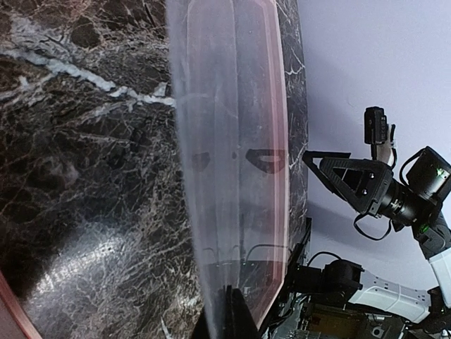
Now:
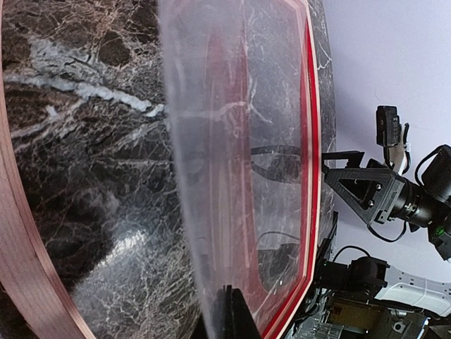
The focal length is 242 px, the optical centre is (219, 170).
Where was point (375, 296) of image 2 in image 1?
[350, 300]
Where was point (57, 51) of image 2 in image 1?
[34, 29]
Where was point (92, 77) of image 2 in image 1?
[63, 55]
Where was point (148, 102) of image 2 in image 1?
[112, 83]
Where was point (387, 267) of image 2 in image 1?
[362, 271]
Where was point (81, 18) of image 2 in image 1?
[58, 3]
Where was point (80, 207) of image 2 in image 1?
[41, 174]
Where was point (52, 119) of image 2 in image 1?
[23, 88]
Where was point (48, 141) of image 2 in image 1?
[17, 108]
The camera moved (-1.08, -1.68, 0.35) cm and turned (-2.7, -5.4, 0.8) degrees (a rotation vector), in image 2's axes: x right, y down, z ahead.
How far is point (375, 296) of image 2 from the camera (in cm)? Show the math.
Same point in image 1: (350, 300)
Lens distortion: too large to triangulate
Depth by eye ≈ 36.4 cm
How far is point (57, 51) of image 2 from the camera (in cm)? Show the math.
Same point in image 1: (34, 29)
Lens distortion: too large to triangulate
Depth by eye ≈ 7.1 cm
